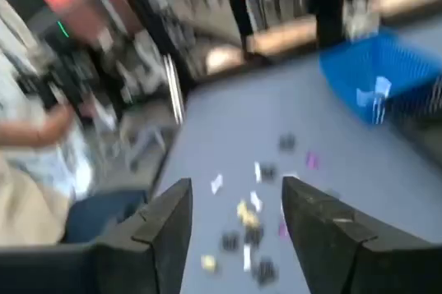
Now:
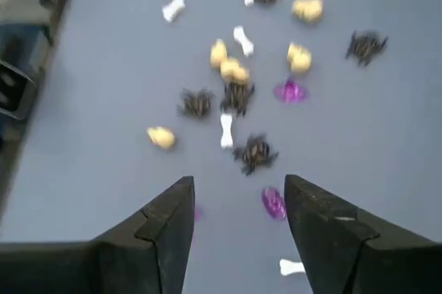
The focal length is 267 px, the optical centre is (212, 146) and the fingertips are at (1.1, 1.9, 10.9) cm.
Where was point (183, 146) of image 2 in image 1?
[221, 270]
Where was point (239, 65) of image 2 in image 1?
[254, 215]
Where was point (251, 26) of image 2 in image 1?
[260, 192]
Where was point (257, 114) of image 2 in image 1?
[265, 246]
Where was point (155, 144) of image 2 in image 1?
[205, 267]
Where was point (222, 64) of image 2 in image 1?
[243, 215]
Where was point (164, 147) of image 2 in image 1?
[210, 269]
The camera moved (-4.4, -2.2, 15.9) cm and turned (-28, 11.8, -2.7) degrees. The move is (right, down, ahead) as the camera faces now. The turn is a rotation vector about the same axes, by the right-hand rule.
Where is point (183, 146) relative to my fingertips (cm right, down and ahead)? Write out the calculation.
In image 1: (221, 270)
Lens distortion: small
With the camera's turn undone = (221, 270) rotated by (28, -11.8, 2.7) degrees = (164, 131)
Shift in x = 164 - 183 = -19 px
Pixels from centre = 164 - 212 = -48 px
Depth = (focal length × move right - pixels from centre × move ahead) / shift = (267 × (-4.4) - (-48) × 15.9) / (-19) = (-1174.8 - (-763.2)) / (-19) = -411.6 / (-19) = 21.7 cm
Right of the camera = (x - centre x) × depth / focal length = (183 - 212) × 21.7 / 267 = -2.4 cm
Down from the camera = (y - centre y) × depth / focal length = (146 - 146) × 21.7 / 267 = 0.0 cm
Offset = (right, down, depth) - fingertips = (-2.4, 0.0, 21.7) - (1.1, 1.9, 10.9) = (-3.5, -1.9, 10.8) cm
Between the fingers? no
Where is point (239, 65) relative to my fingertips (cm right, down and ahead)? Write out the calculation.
In image 1: (254, 215)
Lens distortion: small
With the camera's turn undone = (254, 215) rotated by (28, -11.8, 2.7) degrees = (197, 82)
Shift in x = 197 - 239 = -42 px
Pixels from centre = 197 - 212 = -15 px
Depth = (focal length × move right - pixels from centre × move ahead) / shift = (267 × (-4.4) - (-15) × 15.9) / (-42) = (-1174.8 - (-238.5)) / (-42) = -936.3 / (-42) = 22.3 cm
Right of the camera = (x - centre x) × depth / focal length = (239 - 212) × 22.3 / 267 = 2.3 cm
Down from the camera = (y - centre y) × depth / focal length = (65 - 146) × 22.3 / 267 = -6.8 cm
Offset = (right, down, depth) - fingertips = (2.3, -6.8, 22.3) - (1.1, 1.9, 10.9) = (1.2, -8.7, 11.4) cm
Between the fingers? no
